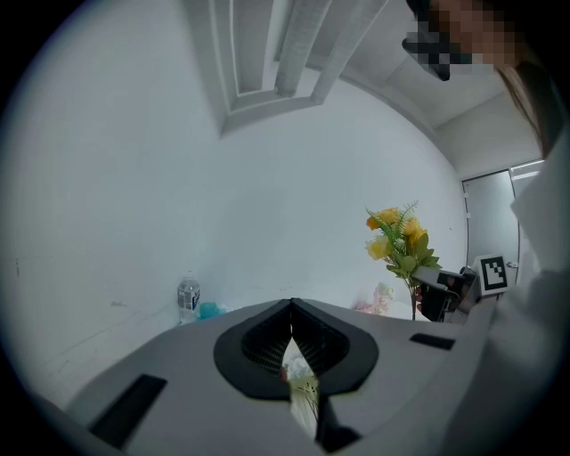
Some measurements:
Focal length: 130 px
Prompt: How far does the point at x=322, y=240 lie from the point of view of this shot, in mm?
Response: 629 millimeters

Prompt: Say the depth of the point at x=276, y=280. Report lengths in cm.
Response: 57.7 centimeters

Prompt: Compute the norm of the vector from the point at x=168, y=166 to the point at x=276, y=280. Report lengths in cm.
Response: 57.2 centimeters

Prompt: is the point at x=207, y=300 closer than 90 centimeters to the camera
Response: yes

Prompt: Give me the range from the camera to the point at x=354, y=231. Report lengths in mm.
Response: 666 millimeters

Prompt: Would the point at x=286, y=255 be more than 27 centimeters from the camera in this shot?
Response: yes

